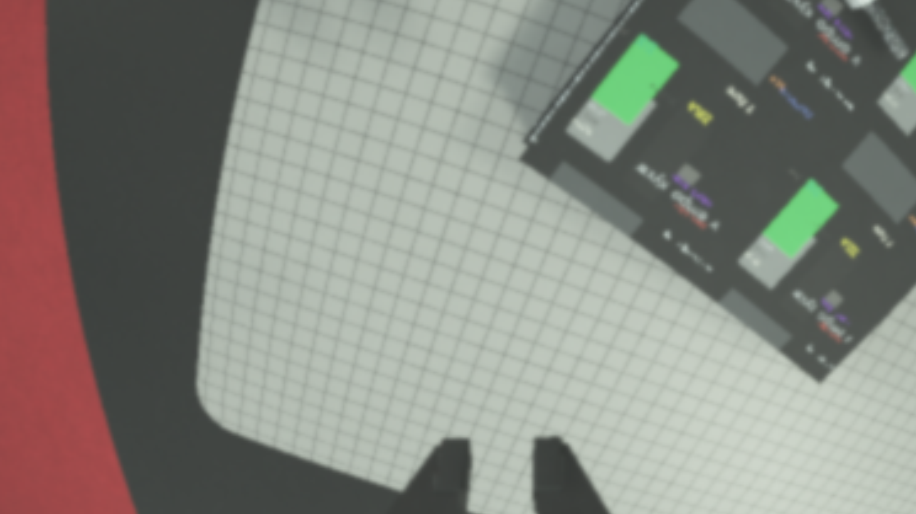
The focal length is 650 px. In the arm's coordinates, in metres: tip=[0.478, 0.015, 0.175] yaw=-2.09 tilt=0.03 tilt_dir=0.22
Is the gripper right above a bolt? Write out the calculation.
Bolt: pixel (882, 23)
Spot straight below the gripper: (521, 276)
Error right in the picture ~ 0.095 m
Error up in the picture ~ 0.083 m
Picture right, in the arm's axes = (cos(yaw), sin(yaw)) = (cos(-2.09), sin(-2.09)) = (-0.496, -0.868)
Picture up, in the arm's axes = (-sin(yaw), cos(yaw)) = (0.868, -0.496)
Move = error right * picture right + error up * picture up = 0.095 * (-0.496, -0.868) + 0.083 * (0.868, -0.496) = (0.025, -0.124) m
New position = tip + move = (0.478, 0.015) + (0.025, -0.124) = (0.503, -0.109) m
Length of the move = sqrt(0.025**2 + (-0.124)**2) = 0.126 m
Lined up (within 0.02 m)? 0.126 >= 0.02, so no
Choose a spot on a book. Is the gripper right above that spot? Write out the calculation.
Book: pixel (811, 102)
Spot straight below the gripper: (521, 276)
Error right in the picture ~ 0.080 m
Error up in the picture ~ 0.060 m
Picture right, in the arm's axes = (cos(yaw), sin(yaw)) = (cos(-2.09), sin(-2.09)) = (-0.496, -0.868)
Picture up, in the arm's axes = (-sin(yaw), cos(yaw)) = (0.868, -0.496)
Move = error right * picture right + error up * picture up = 0.080 * (-0.496, -0.868) + 0.060 * (0.868, -0.496) = (0.012, -0.099) m
New position = tip + move = (0.478, 0.015) + (0.012, -0.099) = (0.490, -0.084) m
Length of the move = sqrt(0.012**2 + (-0.099)**2) = 0.100 m
Lined up (within 0.02 m)? 0.100 >= 0.02, so no
